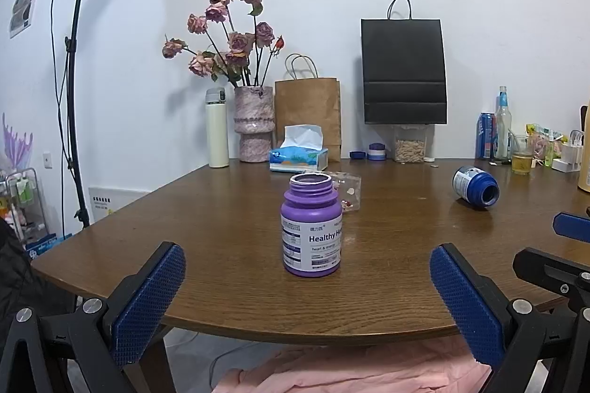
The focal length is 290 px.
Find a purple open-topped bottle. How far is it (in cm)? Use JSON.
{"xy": [311, 227], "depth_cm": 26.9}
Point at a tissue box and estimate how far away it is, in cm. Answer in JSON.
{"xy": [298, 153], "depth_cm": 74.4}
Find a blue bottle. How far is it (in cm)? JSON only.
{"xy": [475, 186], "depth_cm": 43.1}
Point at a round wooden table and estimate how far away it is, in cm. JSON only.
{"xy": [403, 236], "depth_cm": 36.7}
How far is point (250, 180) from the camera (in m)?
0.69
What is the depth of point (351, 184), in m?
0.45
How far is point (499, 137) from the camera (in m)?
0.86
